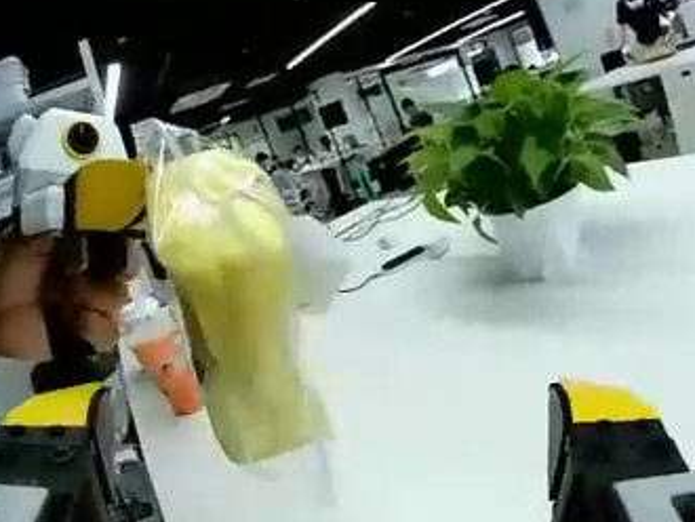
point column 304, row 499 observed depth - 420mm
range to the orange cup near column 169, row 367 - 657mm
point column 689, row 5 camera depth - 3105mm
